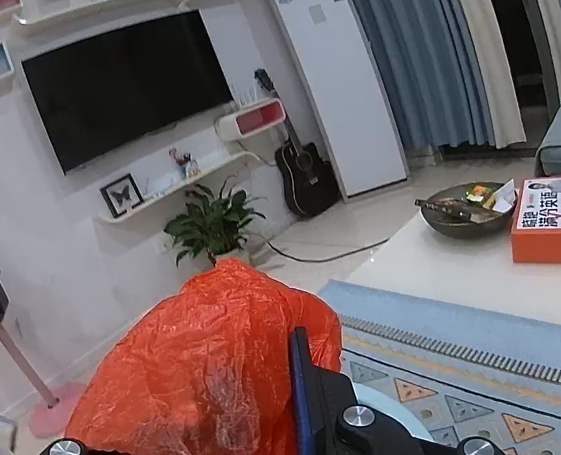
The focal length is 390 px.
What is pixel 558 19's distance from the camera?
1.48m

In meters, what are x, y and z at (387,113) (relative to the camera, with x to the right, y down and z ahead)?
(0.664, -0.712, 2.296)

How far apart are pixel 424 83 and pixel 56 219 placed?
2237mm

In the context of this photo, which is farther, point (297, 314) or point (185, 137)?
point (185, 137)

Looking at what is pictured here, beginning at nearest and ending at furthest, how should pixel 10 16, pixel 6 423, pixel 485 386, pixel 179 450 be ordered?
1. pixel 179 450
2. pixel 6 423
3. pixel 485 386
4. pixel 10 16

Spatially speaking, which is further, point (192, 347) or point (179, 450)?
point (192, 347)

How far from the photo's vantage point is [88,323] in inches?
67.61

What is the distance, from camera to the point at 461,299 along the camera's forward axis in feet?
2.25

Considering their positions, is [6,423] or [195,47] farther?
[195,47]

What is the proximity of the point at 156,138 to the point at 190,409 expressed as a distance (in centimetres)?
204.6

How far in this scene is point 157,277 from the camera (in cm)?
196.6

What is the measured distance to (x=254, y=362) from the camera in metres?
0.09

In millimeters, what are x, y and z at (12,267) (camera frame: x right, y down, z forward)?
(-1227, 168, 1479)

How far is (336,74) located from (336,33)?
0.27 meters

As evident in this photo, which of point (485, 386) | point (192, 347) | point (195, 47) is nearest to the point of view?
point (192, 347)

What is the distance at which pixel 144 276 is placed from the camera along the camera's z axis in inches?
75.50

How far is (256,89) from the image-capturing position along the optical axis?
2.36 metres

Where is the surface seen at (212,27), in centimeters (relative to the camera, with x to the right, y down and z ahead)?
(-40.5, -121.7, 212.2)

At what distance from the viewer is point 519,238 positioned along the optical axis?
68.1 centimetres

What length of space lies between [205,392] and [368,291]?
0.79 metres

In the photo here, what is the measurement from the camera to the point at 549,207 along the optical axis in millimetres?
707

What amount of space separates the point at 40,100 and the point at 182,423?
1.89m

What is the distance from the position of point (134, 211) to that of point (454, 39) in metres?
2.03
